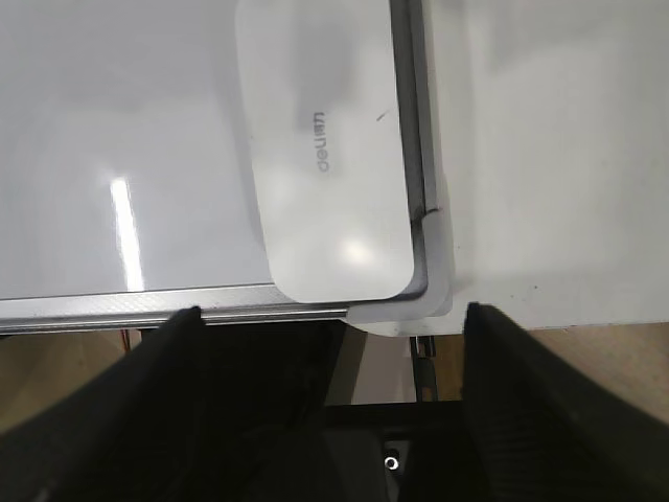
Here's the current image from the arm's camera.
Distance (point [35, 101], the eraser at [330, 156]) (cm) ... 16
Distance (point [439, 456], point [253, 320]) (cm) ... 11
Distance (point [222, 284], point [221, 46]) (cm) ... 11
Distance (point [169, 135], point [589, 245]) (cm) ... 20
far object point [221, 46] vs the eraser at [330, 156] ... point [221, 46]
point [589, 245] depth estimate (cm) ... 23
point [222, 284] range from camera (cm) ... 25
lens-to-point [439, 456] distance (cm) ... 25
